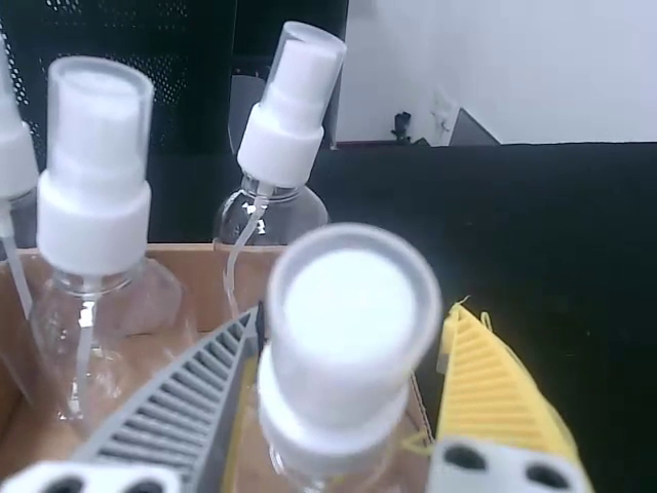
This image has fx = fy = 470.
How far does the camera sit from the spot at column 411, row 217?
I'd estimate 34.2 cm.
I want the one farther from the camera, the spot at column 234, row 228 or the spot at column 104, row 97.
The spot at column 234, row 228 is further.
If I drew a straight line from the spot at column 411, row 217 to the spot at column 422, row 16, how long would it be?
133.2 cm or so.
